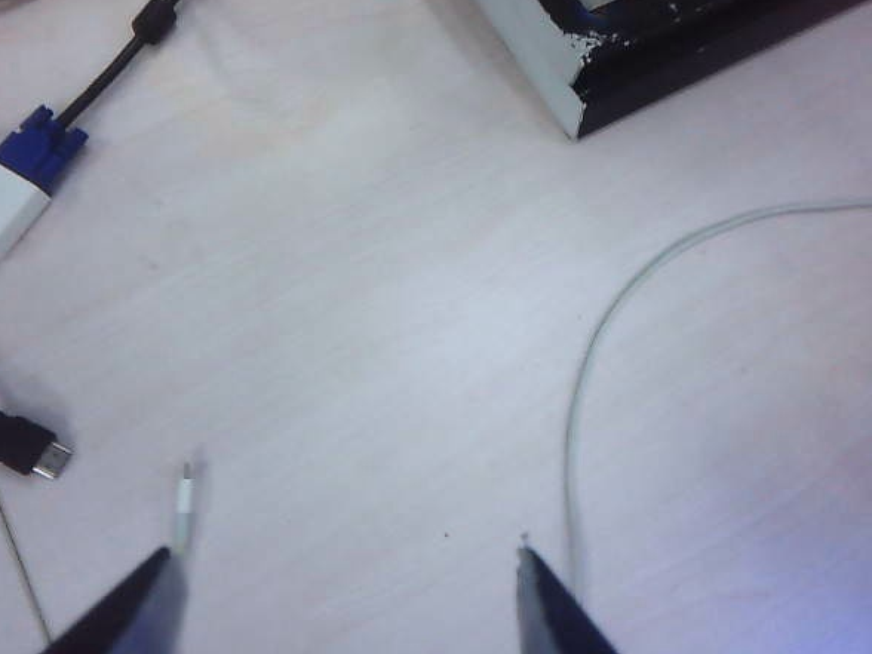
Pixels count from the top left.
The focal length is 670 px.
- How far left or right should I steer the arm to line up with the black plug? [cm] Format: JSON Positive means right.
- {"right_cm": -15.8}
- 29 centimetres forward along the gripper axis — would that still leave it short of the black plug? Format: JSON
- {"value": false}
